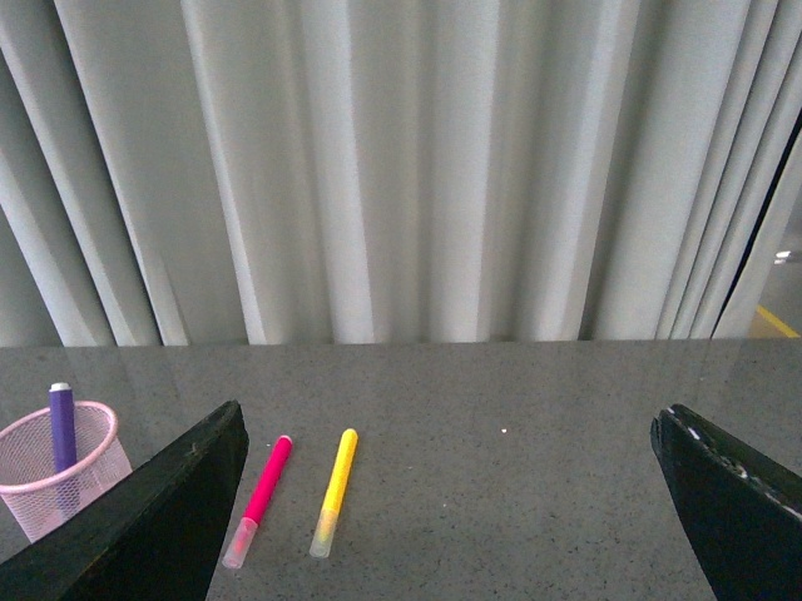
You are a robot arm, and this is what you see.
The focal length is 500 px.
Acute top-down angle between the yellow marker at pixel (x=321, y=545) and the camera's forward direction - 8 deg
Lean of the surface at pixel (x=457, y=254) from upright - 4 deg
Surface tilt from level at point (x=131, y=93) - 87 deg
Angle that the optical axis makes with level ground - 27 deg
